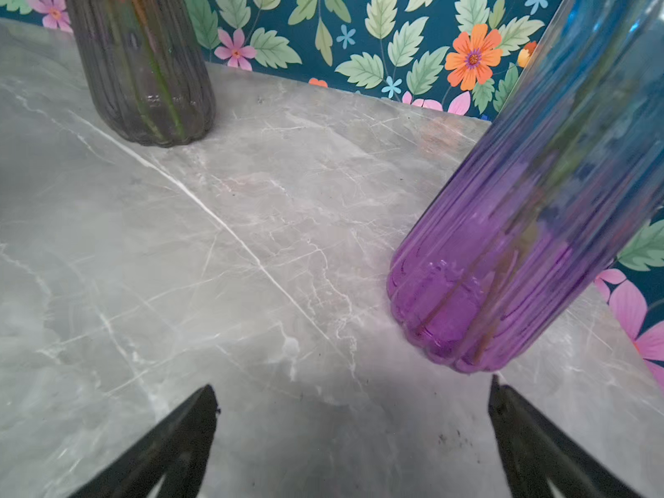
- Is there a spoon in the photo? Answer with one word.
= No
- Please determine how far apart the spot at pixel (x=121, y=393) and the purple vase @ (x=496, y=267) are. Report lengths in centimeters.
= 20.8
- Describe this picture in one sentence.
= Two ribbed glass vases with stems inside stand on a grey marbled surface in front of a dark teal floral backdrop, with two dark gripper fingers at the bottom edge.
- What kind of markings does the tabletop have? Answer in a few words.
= White marble-like veins
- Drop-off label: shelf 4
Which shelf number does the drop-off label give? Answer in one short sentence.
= The label gives shelf 4.
